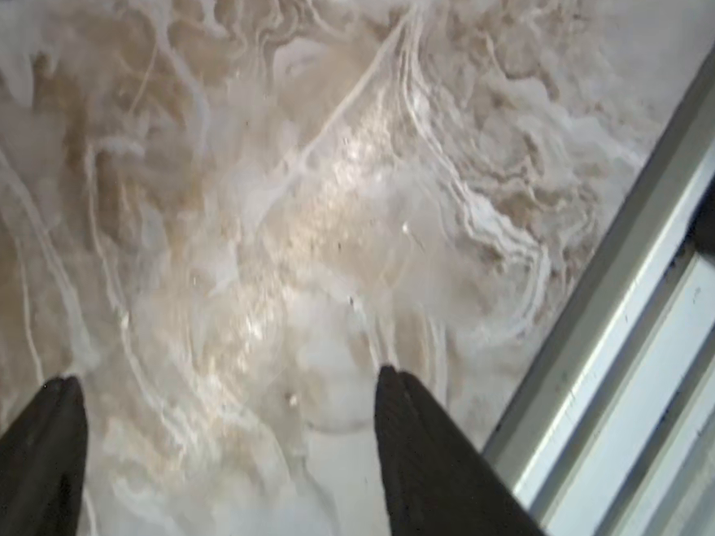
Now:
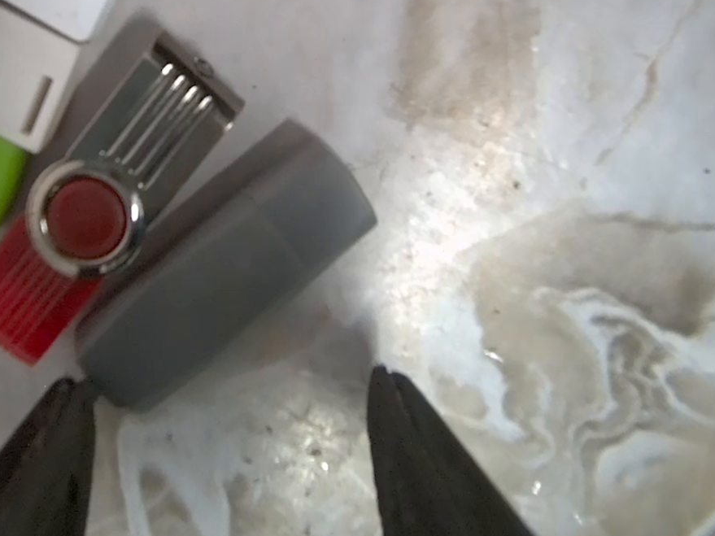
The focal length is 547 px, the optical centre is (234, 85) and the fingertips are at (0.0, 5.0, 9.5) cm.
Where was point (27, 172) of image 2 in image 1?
out of view
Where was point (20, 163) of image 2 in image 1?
out of view
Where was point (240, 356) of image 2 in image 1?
out of view
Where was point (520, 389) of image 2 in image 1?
[224, 2]
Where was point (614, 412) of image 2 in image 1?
[282, 23]
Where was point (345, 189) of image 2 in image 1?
out of view
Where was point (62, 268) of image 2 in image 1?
out of view
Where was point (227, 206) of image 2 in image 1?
out of view
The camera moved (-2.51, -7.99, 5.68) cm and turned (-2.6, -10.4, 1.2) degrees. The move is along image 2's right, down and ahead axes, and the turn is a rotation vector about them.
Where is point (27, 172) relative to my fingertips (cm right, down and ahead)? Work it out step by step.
In image 1: out of view, so can't triangulate
Depth ≈ 8.7 cm
Right of the camera = (x − centre x) × depth / focal length = (27 − 234) × 8.7 / 547 = -3.3 cm
Down from the camera = (y − centre y) × depth / focal length = (172 − 85) × 8.7 / 547 = 1.4 cm
Offset = (right, down, depth) − fingertips = (-3.3, 1.4, 8.7) − (0.0, 5.0, 9.5) = (-3.3, -3.6, -0.8) cm
Between the fingers? no
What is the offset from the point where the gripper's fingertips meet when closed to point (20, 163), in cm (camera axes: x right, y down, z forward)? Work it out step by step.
In image 1: out of view, so can't triangulate
Depth ≈ 8.3 cm
Right of the camera = (x − centre x) × depth / focal length = (20 − 234) × 8.3 / 547 = -3.2 cm
Down from the camera = (y − centre y) × depth / focal length = (163 − 85) × 8.3 / 547 = 1.2 cm
Offset = (right, down, depth) − fingertips = (-3.2, 1.2, 8.3) − (0.0, 5.0, 9.5) = (-3.2, -3.8, -1.2) cm
Between the fingers? no
